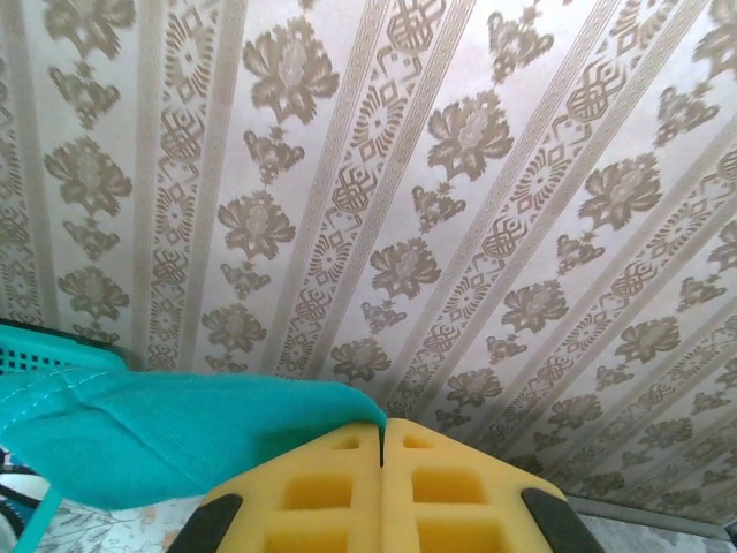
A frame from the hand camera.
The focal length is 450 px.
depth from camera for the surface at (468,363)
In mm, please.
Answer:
504
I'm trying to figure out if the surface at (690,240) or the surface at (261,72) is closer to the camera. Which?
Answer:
surface at (261,72)
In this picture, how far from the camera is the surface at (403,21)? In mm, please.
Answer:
298
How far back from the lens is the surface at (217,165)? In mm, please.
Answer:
364
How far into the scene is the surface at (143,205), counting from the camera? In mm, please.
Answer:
388
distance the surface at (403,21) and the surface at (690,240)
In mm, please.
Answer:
317
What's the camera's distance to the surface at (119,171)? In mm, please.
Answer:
368
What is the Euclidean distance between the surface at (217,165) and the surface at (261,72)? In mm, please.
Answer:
86
